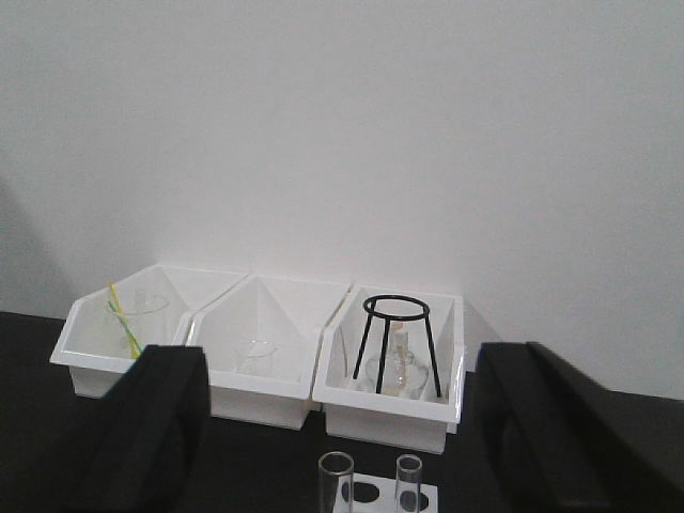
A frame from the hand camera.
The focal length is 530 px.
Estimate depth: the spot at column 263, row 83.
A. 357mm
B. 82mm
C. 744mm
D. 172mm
C. 744mm
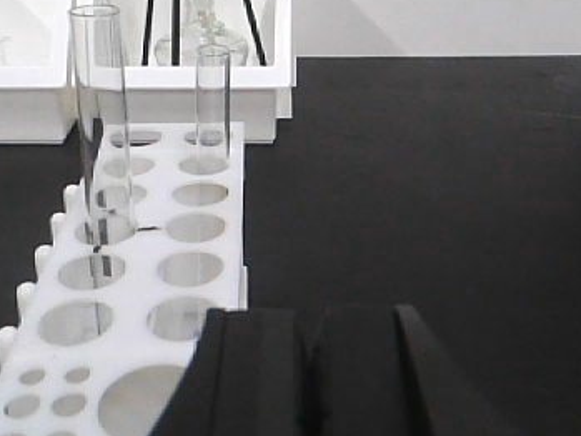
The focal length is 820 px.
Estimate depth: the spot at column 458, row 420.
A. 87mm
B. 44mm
A. 87mm
